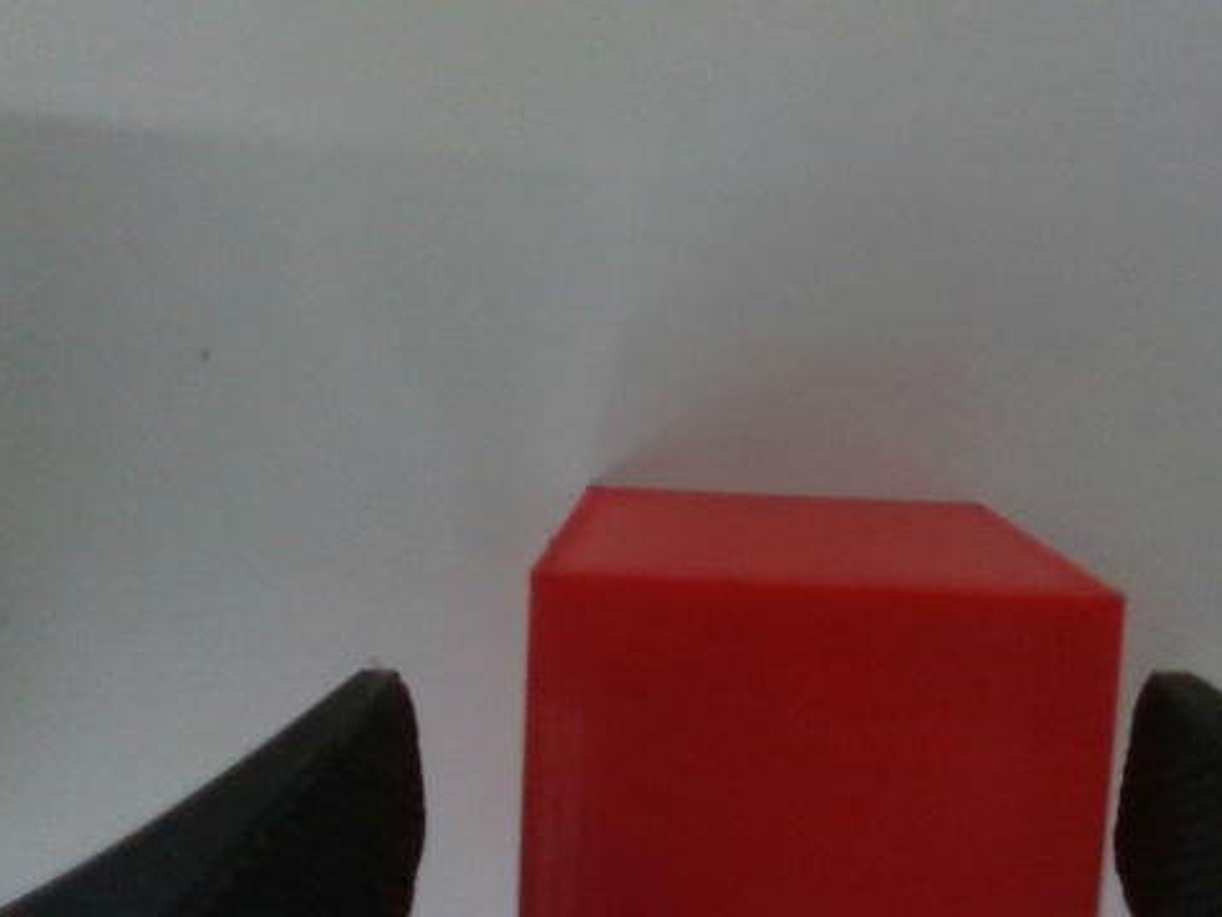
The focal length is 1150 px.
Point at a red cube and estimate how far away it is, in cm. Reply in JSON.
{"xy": [815, 701], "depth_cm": 9.2}
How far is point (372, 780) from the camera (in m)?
0.104
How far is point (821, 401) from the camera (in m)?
0.143
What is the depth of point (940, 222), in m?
0.141
